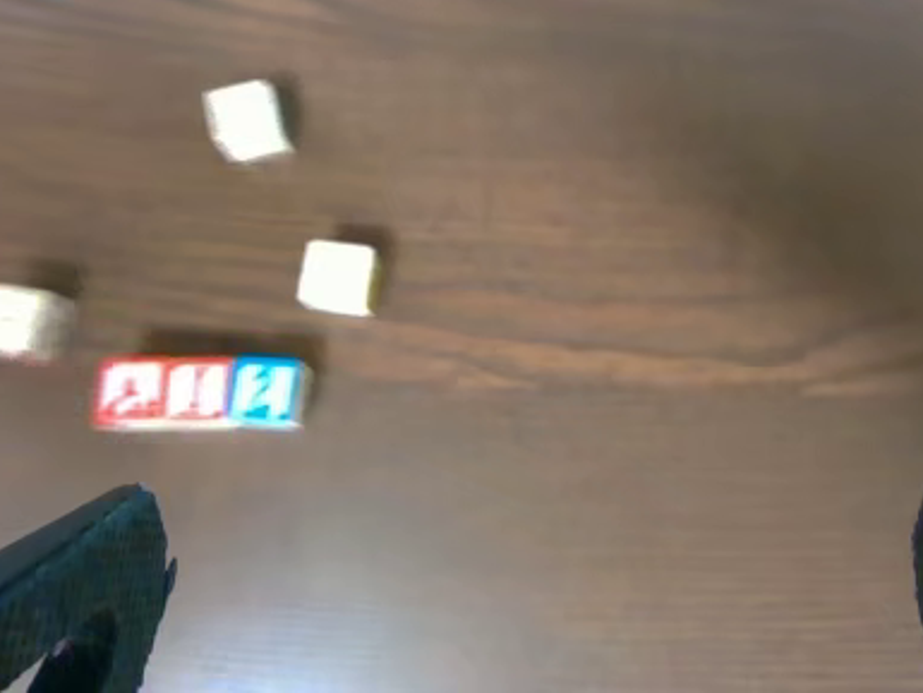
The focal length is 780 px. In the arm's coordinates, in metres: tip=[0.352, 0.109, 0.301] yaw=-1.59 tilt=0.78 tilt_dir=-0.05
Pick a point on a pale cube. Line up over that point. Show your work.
Pale cube: pixel (20, 317)
Spot straight below the gripper: (510, 545)
Gap right in the picture ≈ -0.237 m
Gap up in the picture ≈ 0.101 m
Picture right, in the arm's axes = (cos(yaw), sin(yaw)) = (cos(-1.59), sin(-1.59)) = (-0.019, -1.000)
Picture up, in the arm's axes = (-sin(yaw), cos(yaw)) = (1.000, -0.019)
Move = gap right × picture right + gap up × picture up = -0.237 × (-0.019, -1.000) + 0.101 × (1.000, -0.019) = (0.106, 0.235) m
Goal = tip + move = (0.352, 0.109) + (0.106, 0.235) = (0.458, 0.344) m
Distance to move = √(0.106² + 0.235²) = 0.258 m
Lined up before the move (within 0.02 m)? 0.258 ≥ 0.02, so no
